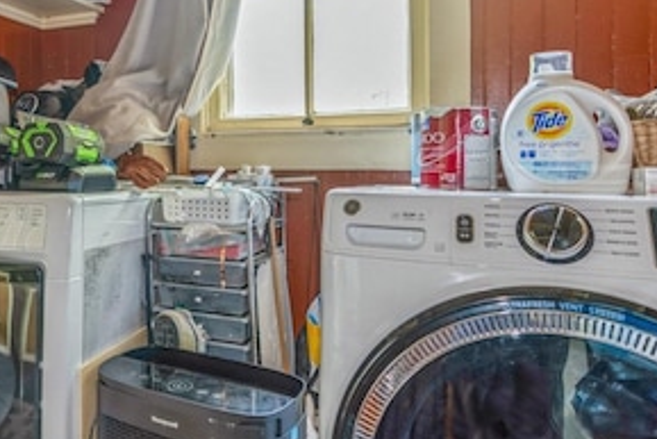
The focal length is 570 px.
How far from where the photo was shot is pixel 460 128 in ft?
4.05

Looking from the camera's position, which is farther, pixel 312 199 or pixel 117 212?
pixel 312 199

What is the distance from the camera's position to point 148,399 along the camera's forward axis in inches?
43.3

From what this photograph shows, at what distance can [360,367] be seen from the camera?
3.11ft

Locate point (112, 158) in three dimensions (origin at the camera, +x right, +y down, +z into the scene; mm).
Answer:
(-679, -192, 1680)

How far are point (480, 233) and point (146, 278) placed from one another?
0.90m

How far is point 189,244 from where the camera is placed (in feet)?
4.85

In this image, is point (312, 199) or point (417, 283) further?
point (312, 199)

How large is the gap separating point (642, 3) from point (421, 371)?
4.24 ft

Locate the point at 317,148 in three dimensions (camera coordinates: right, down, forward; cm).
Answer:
(-6, -23, 187)

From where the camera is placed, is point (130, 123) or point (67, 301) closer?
point (67, 301)

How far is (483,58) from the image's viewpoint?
1787mm

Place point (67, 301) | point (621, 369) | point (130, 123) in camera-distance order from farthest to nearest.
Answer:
point (130, 123), point (67, 301), point (621, 369)

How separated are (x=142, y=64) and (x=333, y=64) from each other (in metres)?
0.65

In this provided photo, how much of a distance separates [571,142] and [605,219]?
0.77 feet

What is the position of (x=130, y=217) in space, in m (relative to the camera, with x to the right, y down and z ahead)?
(-0.50, 0.00, 1.38)

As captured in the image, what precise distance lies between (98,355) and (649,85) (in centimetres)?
153

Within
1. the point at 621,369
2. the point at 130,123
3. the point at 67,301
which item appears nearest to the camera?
the point at 621,369

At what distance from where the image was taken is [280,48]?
2.01 meters

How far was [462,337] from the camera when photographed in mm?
898

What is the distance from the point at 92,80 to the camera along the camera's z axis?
70.7 inches

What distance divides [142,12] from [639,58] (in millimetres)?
1444

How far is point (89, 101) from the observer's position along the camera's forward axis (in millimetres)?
1721
